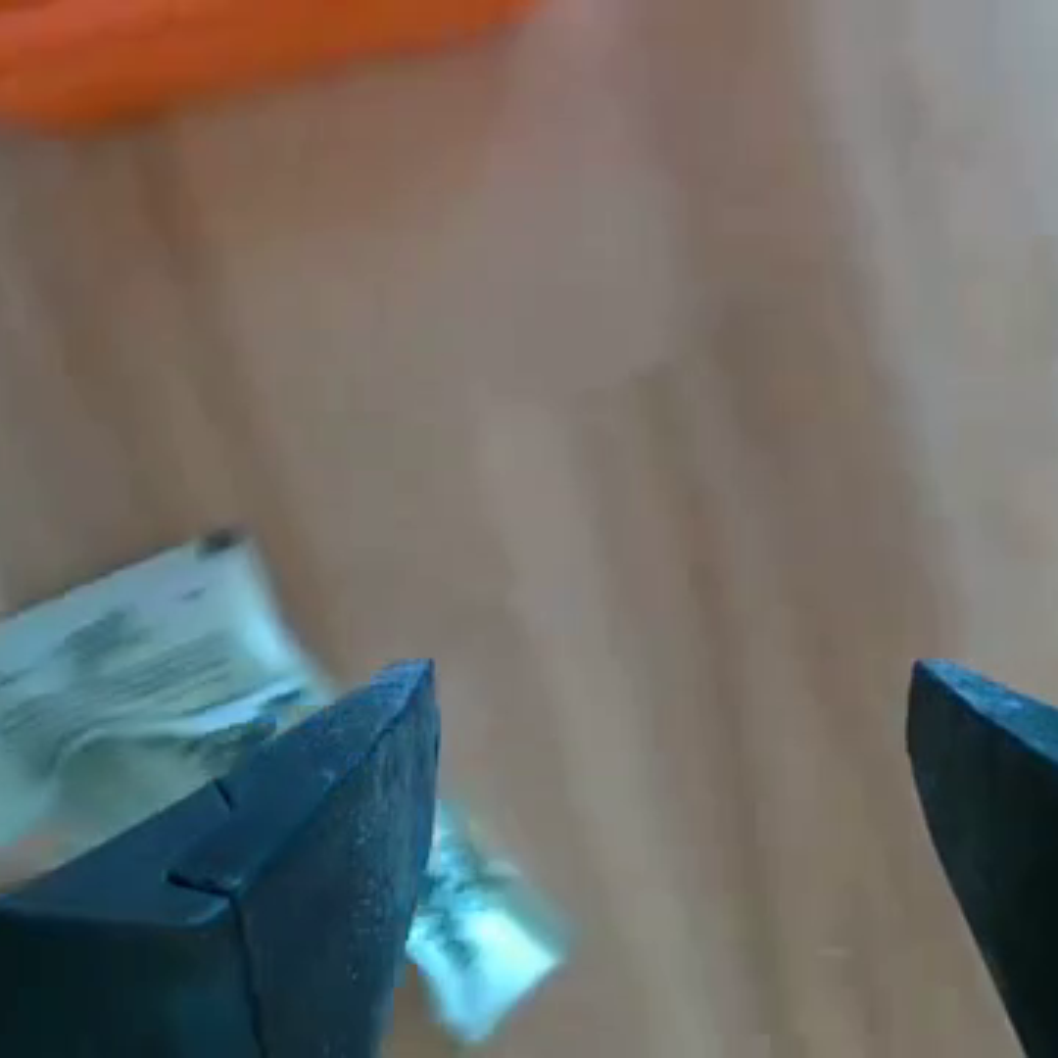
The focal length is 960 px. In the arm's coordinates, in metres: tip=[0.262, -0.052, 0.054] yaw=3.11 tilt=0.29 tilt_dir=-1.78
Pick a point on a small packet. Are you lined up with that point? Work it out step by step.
Small packet: at (486, 950)
Where the gripper would land: (635, 605)
Error right in the image: about -0.027 m
Error up in the image: about -0.065 m
Image right, in the arm's axes = (cos(yaw), sin(yaw)) = (cos(3.11), sin(3.11)) = (-1.000, 0.032)
Image up, in the arm's axes = (-sin(yaw), cos(yaw)) = (-0.032, -1.000)
Move = error right * image right + error up * image up = -0.027 * (-1.000, 0.032) + (-0.065) * (-0.032, -1.000) = (0.029, 0.064) m
New position = tip + move = (0.262, -0.052) + (0.029, 0.064) = (0.291, 0.012) m
Distance to move = sqrt(0.029^2 + 0.064^2) = 0.070 m
Lined up (within 0.02 m)? 0.070 >= 0.02, so no
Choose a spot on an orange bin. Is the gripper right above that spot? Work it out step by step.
Orange bin: at (63, 63)
Where the gripper would land: (635, 605)
Error right in the image: about -0.072 m
Error up in the image: about 0.073 m
Image right, in the arm's axes = (cos(yaw), sin(yaw)) = (cos(3.11), sin(3.11)) = (-1.000, 0.032)
Image up, in the arm's axes = (-sin(yaw), cos(yaw)) = (-0.032, -1.000)
Move = error right * image right + error up * image up = -0.072 * (-1.000, 0.032) + 0.073 * (-0.032, -1.000) = (0.070, -0.075) m
New position = tip + move = (0.262, -0.052) + (0.070, -0.075) = (0.332, -0.127) m
Distance to move = sqrt(0.070^2 + (-0.075)^2) = 0.103 m
Lined up (within 0.02 m)? 0.103 >= 0.02, so no
